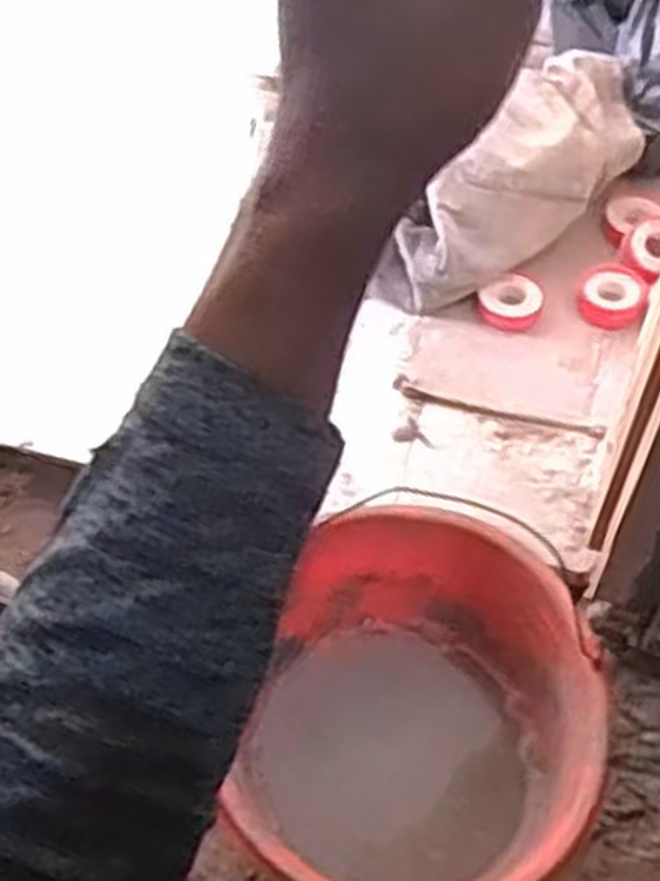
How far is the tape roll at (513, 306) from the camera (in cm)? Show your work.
Edges: (476, 303), (543, 303)
Real size ~ 5.6 cm
Size in pixels = 543 - 476 = 67 px
Focal length ~ 1170 px
Depth = focal length * real size / size in pixels = 1170 * 5.6 / 67 = 97.8 cm
